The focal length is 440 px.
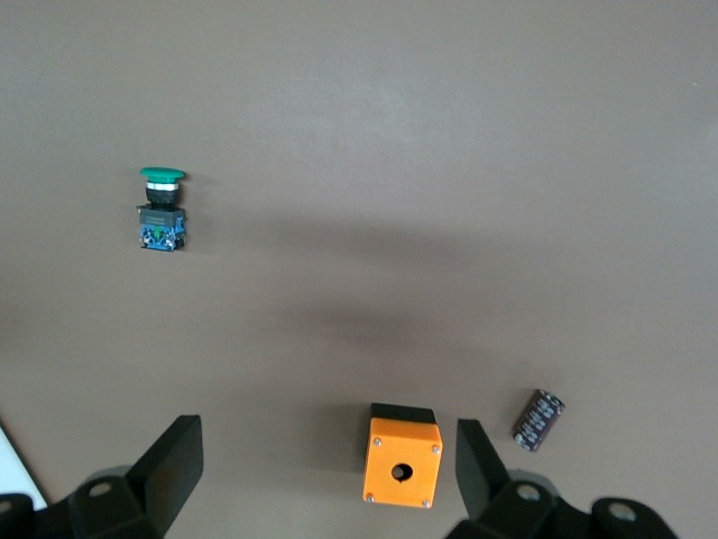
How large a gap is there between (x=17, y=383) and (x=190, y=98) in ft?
1.25

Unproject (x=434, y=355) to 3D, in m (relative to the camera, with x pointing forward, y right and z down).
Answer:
(0.473, 0.079, 0.092)

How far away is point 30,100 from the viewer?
0.42 meters

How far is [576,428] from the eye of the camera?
0.49 meters

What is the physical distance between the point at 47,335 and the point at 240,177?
0.932 ft

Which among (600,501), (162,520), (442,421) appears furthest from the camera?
(442,421)

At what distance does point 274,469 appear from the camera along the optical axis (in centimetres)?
51.1

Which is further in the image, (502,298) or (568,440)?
(568,440)

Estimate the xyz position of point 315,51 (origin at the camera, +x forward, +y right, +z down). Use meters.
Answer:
(0.404, -0.043, -0.206)

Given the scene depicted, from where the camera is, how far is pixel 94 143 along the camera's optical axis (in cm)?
42.8

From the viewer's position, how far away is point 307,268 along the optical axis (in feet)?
1.49

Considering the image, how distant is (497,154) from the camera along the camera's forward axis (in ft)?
1.39

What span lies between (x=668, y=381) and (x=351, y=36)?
49.1cm

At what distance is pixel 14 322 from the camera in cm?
47.4

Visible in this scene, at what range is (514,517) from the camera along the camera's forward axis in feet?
0.32

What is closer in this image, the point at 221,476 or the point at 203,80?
the point at 203,80

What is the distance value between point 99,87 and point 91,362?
293 millimetres
